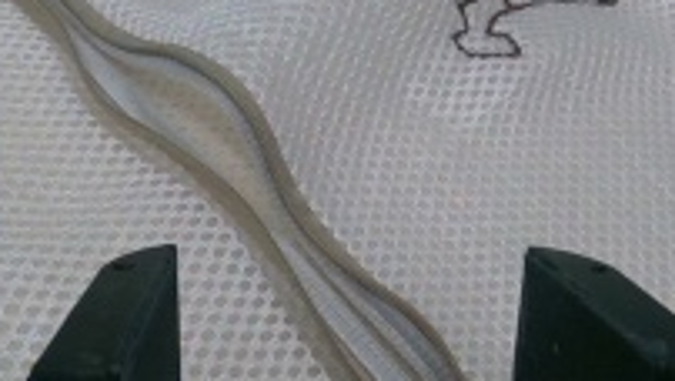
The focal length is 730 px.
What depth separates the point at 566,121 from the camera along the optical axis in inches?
8.40

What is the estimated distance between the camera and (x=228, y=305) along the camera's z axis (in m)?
0.161

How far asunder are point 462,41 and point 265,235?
0.293 feet

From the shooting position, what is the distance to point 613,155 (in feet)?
0.686

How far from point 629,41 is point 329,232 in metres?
0.127

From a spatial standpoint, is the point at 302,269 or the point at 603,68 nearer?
the point at 302,269

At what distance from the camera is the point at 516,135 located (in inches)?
8.16

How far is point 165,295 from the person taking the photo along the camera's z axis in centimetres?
8.9

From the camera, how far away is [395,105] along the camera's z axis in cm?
20.2

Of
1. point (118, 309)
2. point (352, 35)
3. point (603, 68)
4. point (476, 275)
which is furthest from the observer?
point (603, 68)

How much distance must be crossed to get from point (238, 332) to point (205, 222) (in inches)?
1.17

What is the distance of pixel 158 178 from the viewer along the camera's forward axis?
6.99 inches

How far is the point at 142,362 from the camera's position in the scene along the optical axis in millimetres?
75

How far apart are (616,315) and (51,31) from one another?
17.1cm

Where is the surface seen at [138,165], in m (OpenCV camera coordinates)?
(-0.050, -0.006, 0.179)

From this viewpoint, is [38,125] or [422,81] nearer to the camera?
[38,125]

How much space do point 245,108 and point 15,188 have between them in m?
0.059

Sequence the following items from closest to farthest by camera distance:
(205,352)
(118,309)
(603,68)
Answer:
1. (118,309)
2. (205,352)
3. (603,68)

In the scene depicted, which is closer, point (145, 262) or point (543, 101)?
point (145, 262)

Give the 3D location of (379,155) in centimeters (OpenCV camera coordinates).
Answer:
(1.0, -0.9, 19.2)

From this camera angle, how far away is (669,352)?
0.243 ft

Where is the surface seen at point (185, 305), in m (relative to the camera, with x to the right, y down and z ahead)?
(-0.034, 0.026, 0.159)
